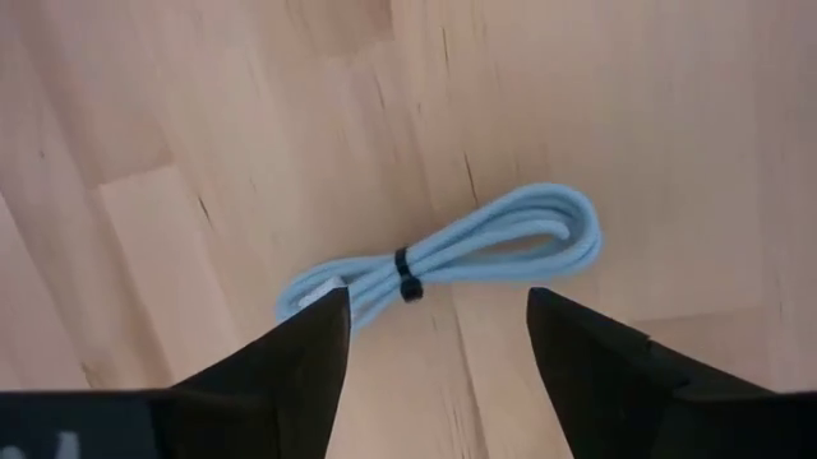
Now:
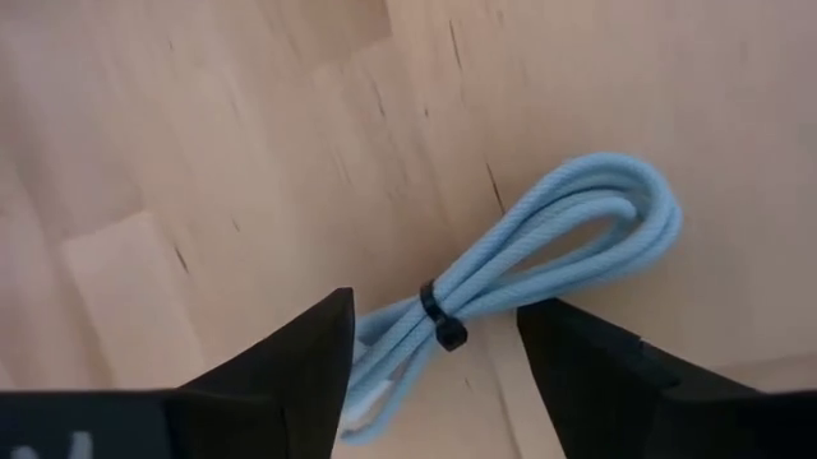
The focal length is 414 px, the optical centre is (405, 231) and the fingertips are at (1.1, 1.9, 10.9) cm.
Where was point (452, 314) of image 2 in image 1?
[417, 276]
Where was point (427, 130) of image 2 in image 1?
[418, 122]
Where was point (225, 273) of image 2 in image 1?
[241, 222]
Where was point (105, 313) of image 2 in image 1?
[135, 248]
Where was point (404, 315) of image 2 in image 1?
[379, 268]
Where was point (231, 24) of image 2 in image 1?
[256, 10]
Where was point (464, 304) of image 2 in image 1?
[429, 271]
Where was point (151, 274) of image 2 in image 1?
[176, 219]
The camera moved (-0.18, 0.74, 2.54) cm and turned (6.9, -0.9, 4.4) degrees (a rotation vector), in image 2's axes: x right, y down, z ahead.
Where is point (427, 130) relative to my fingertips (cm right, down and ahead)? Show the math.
Match in image 1: (418, 122)
Lens distortion: small
Corrected for the turn = (418, 122) rotated by (-6.9, 0.9, -4.4) degrees = (418, 173)
Disparity in y = 173 − 130 = 43 px
Pixels from centre = 173 − 231 = -58 px
Depth = (focal length × move down − pixels from centre × move ahead) / disparity = (414 × 0.74 − (-58) × 2.54) / 43 = (306.36 − (-147.32)) / 43 = 453.68 / 43 = 10.6 cm
Right of the camera = (x − centre x) × depth / focal length = (427 − 405) × 10.6 / 414 = 0.6 cm
Down from the camera = (y − centre y) × depth / focal length = (130 − 231) × 10.6 / 414 = -2.6 cm
From the fingertips = (right, down, depth) − fingertips = (0.6, -2.6, 10.6) − (1.1, 1.9, 10.9) = (-0.5, -4.5, -0.3) cm
Between the fingers? no
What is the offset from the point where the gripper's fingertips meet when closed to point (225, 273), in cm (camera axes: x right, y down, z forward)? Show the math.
Match in image 1: (241, 222)
Lens distortion: small
Corrected for the turn = (241, 222) rotated by (-6.9, 0.9, -4.4) degrees = (249, 284)
Disparity in x = 249 − 225 = 24 px
Pixels from centre = 249 − 405 = -156 px
Depth = (focal length × move right − pixels from centre × move ahead) / disparity = (414 × (-0.18) − (-156) × 2.54) / 24 = (-74.52 − (-396.24)) / 24 = 321.72 / 24 = 13.4 cm
Right of the camera = (x − centre x) × depth / focal length = (225 − 405) × 13.4 / 414 = -5.8 cm
Down from the camera = (y − centre y) × depth / focal length = (273 − 231) × 13.4 / 414 = 1.4 cm
From the fingertips = (right, down, depth) − fingertips = (-5.8, 1.4, 13.4) − (1.1, 1.9, 10.9) = (-6.9, -0.5, 2.5) cm
Between the fingers? no
